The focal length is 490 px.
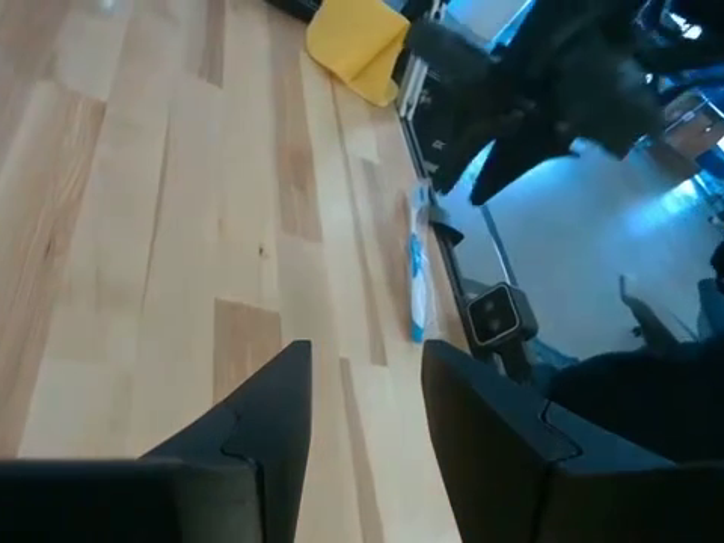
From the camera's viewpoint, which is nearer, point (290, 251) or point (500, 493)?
point (500, 493)

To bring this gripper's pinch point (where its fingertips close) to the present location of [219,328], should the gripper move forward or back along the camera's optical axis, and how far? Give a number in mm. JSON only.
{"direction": "forward", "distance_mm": 185}

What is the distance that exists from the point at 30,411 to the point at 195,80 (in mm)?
312

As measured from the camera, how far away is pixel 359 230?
1.434ft

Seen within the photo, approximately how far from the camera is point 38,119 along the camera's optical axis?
0.301m

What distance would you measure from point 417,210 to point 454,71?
0.732 ft

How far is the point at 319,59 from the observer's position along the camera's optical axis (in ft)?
1.874

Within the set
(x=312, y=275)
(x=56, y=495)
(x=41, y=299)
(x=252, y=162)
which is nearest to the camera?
(x=56, y=495)

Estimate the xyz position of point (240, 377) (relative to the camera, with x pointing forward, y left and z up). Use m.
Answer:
(0.285, 0.072, -0.063)

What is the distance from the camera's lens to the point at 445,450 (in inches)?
3.60

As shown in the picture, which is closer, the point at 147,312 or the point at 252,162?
the point at 147,312

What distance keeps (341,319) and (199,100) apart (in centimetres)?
22.4

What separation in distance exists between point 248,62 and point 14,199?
11.52 inches

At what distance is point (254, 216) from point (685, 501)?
0.350 m

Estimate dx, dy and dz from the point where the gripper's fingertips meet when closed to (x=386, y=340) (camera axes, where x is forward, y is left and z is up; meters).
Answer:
(0.268, -0.016, -0.033)

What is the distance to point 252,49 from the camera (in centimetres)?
50.7

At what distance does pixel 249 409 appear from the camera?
70 millimetres

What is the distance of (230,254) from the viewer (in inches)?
13.10

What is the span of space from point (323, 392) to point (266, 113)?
0.273m

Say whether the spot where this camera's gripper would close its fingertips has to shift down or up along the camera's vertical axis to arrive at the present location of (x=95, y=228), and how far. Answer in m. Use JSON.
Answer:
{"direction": "up", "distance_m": 0.046}

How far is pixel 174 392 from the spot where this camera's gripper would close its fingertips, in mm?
185

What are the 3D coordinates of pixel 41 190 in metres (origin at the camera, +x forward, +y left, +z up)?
(0.275, 0.189, 0.048)

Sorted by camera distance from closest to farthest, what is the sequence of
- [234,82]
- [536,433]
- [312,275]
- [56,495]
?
1. [56,495]
2. [536,433]
3. [312,275]
4. [234,82]

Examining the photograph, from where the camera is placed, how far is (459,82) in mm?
282

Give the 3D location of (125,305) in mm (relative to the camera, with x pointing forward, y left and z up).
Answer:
(267, 134, -19)

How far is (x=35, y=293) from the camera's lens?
0.241 metres
